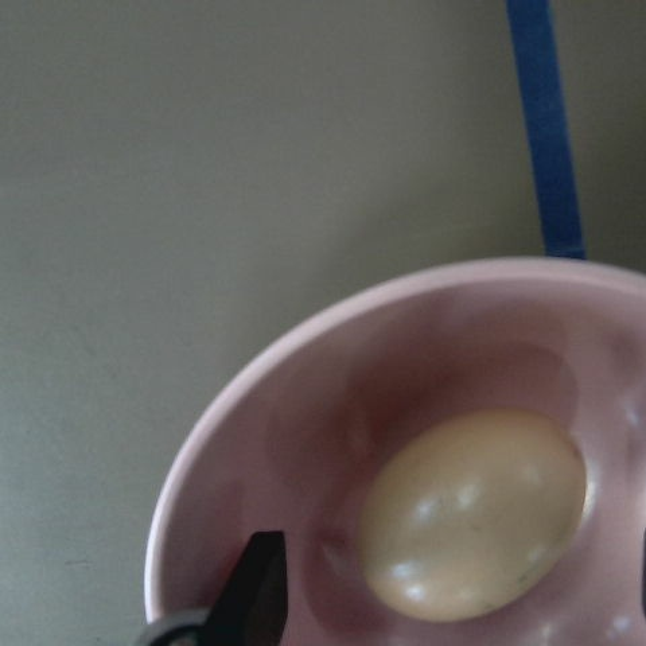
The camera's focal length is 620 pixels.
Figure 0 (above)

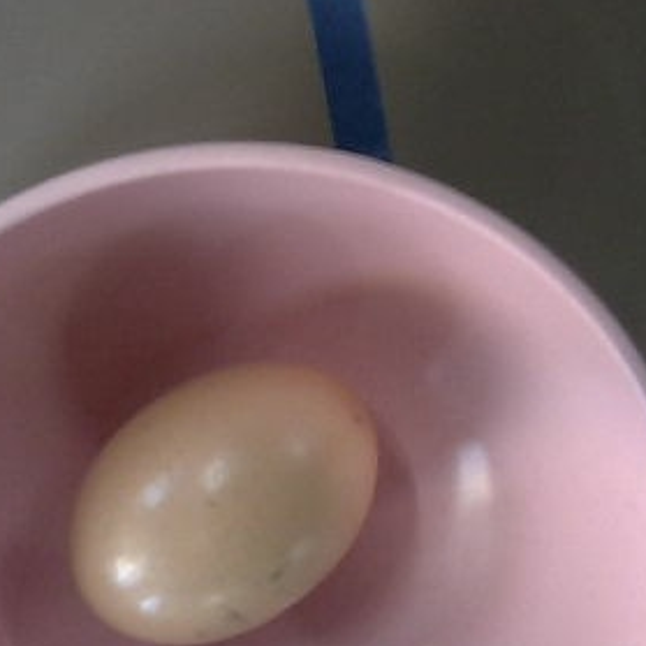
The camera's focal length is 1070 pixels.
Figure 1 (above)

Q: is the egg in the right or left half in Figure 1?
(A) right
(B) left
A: B
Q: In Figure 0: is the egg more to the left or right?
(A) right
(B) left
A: A
